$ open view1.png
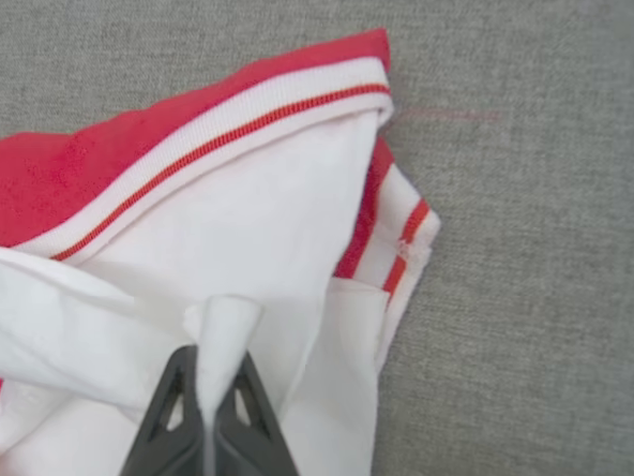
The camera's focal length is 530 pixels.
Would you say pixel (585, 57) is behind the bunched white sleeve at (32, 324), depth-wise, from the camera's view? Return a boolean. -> true
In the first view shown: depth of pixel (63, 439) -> 14.8cm
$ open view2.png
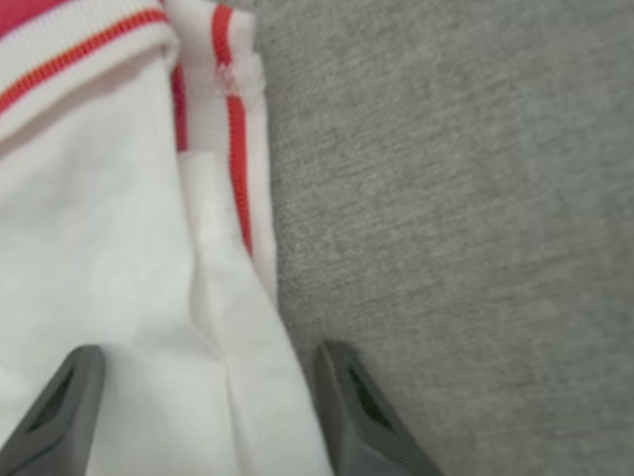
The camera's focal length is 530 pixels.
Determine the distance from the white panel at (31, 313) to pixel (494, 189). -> 8.3cm
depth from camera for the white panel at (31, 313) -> 9.0cm
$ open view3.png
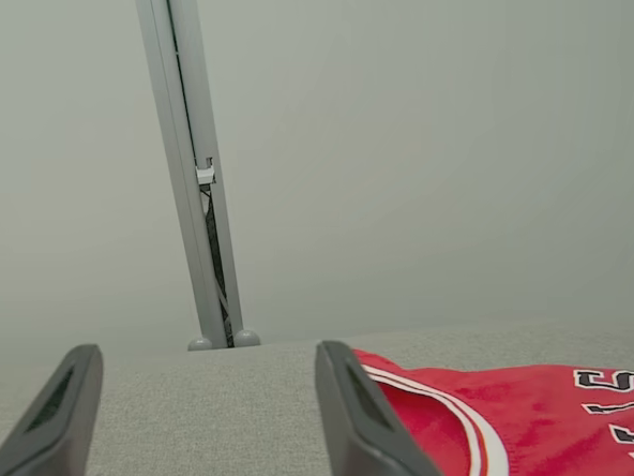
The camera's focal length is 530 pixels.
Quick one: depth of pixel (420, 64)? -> 69.7cm
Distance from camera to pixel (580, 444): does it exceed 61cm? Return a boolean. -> false
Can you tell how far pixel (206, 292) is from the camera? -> 75.7cm
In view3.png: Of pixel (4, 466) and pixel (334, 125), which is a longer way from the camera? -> pixel (334, 125)
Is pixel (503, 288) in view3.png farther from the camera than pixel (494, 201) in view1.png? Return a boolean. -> true
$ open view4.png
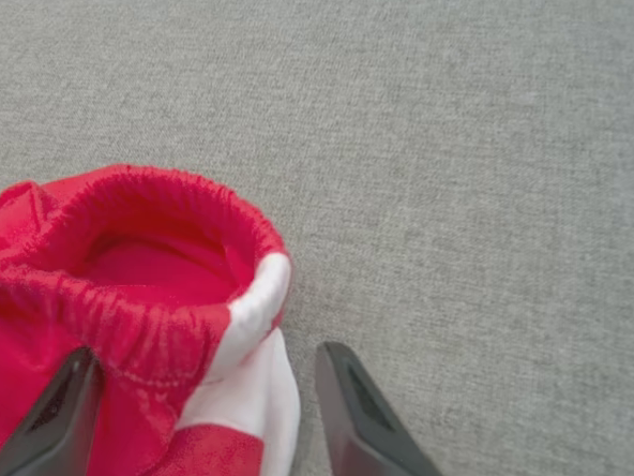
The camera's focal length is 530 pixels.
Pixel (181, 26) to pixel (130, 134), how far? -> 6.6cm
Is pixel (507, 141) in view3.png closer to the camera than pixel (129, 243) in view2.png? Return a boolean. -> false
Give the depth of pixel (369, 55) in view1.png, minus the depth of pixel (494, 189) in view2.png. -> 4.6cm
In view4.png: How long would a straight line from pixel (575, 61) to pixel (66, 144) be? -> 17.9cm
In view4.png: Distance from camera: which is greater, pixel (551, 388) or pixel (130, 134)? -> pixel (130, 134)
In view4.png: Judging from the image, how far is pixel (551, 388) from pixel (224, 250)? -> 8.4cm
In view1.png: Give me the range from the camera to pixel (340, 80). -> 13.3cm
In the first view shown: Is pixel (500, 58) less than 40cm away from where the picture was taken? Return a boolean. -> true
